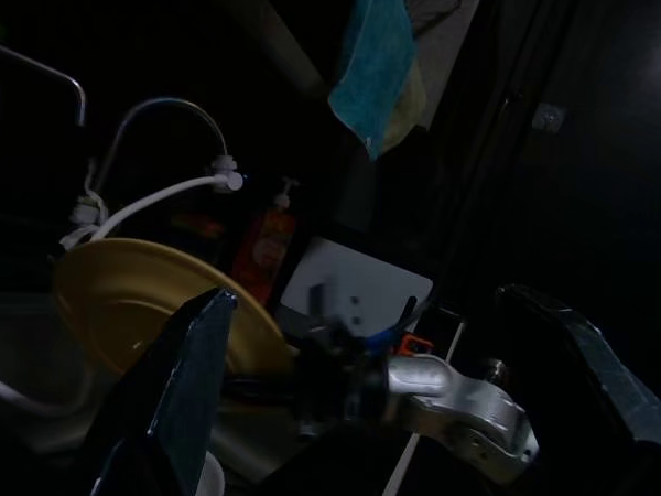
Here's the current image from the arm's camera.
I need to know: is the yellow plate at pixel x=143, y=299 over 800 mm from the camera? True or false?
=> false
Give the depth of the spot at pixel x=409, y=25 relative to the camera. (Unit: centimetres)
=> 66.0 cm
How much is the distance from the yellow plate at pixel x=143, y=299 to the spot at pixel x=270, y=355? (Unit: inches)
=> 4.1 in
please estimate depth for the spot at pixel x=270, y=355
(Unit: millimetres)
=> 350 mm
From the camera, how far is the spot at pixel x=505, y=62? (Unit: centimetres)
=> 95.5 cm
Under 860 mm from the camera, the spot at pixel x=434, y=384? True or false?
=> true
